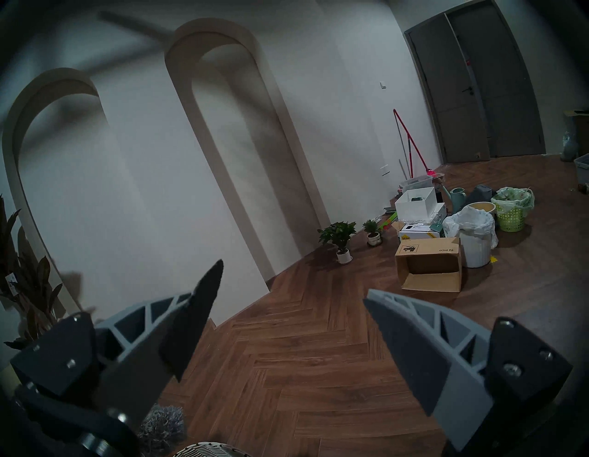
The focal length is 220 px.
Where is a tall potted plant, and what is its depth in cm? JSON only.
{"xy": [338, 232], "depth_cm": 181.5}
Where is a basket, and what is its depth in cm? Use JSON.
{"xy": [510, 221], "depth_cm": 118.7}
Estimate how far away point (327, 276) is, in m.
1.696
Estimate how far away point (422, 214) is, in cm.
149.2
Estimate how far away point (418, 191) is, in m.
1.677
